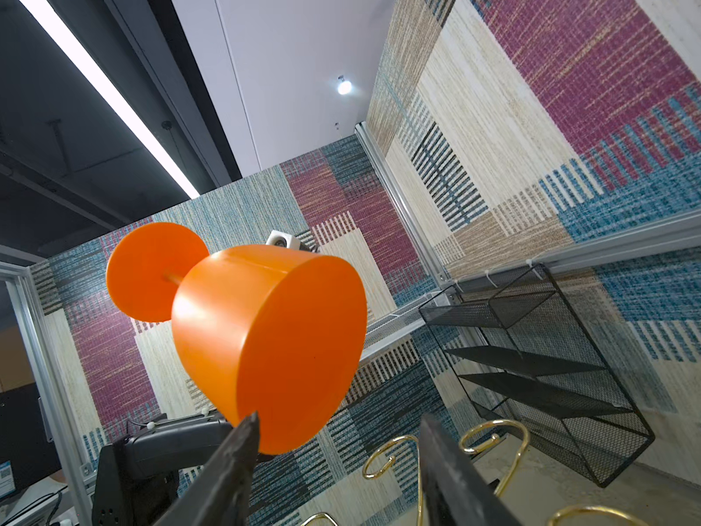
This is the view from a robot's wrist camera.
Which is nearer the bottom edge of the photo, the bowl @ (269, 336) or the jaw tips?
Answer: The jaw tips.
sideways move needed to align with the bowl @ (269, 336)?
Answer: 2.4 centimetres left.
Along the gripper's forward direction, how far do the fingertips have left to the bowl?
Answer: 2.6 centimetres.
